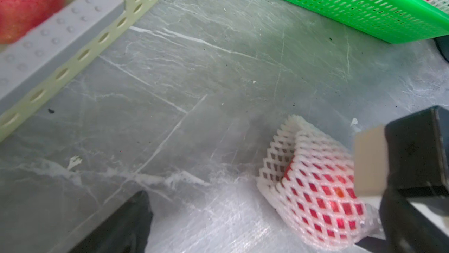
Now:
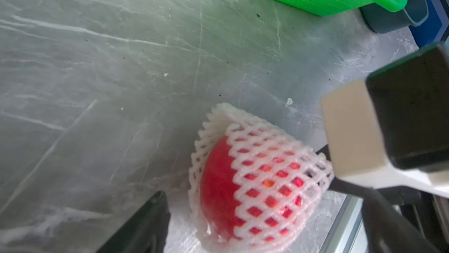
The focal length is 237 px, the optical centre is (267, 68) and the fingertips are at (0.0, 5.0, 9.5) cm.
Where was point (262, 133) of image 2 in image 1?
[323, 145]
